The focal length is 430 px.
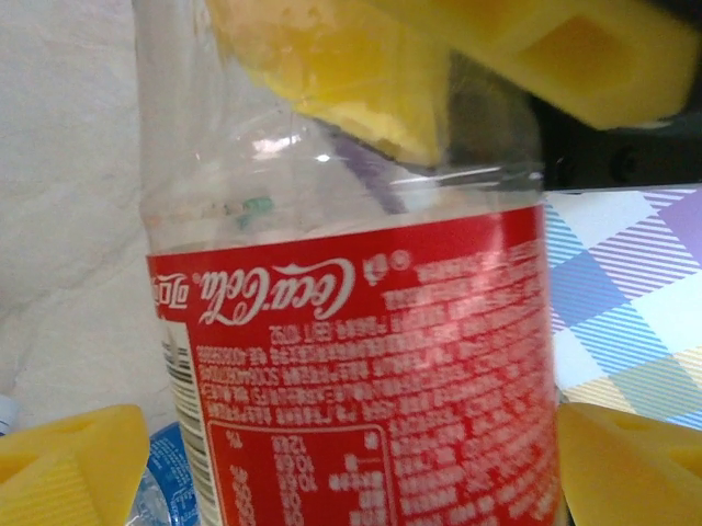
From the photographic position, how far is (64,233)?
0.342 metres

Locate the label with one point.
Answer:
(362, 373)

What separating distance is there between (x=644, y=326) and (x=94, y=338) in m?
0.631

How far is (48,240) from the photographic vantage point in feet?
1.093

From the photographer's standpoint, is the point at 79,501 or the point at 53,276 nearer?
the point at 79,501

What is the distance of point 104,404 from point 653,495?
0.327 metres

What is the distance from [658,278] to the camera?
0.532 meters

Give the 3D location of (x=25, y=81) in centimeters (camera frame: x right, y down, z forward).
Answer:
(-29.0, -16.6, 38.8)

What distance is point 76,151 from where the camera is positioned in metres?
0.384

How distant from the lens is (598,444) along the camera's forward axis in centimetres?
7.7

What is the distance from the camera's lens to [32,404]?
0.910 feet

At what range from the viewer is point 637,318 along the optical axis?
22.18 inches

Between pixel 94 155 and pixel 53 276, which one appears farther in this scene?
pixel 94 155

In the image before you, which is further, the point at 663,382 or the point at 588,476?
the point at 663,382

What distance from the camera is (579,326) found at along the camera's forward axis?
2.000ft

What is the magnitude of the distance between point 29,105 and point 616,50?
1.546ft

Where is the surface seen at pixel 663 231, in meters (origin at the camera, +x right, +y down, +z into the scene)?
(0.381, -0.039, 0.510)
